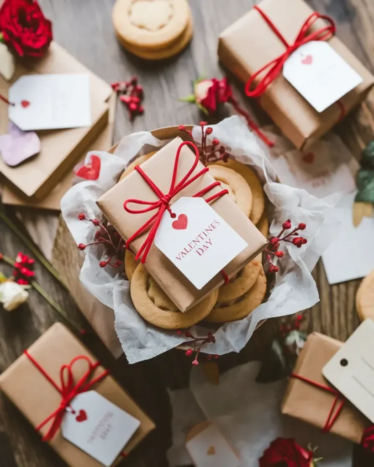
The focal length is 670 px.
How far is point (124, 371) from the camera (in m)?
0.678
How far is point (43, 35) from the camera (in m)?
0.655
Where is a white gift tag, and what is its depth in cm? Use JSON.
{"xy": [197, 240], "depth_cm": 52.9}
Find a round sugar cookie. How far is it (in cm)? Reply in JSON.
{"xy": [163, 304], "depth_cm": 56.5}
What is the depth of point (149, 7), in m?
0.673
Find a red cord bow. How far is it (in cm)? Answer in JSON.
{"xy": [166, 199], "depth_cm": 53.4}
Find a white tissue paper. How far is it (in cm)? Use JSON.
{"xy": [283, 208], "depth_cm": 58.9}
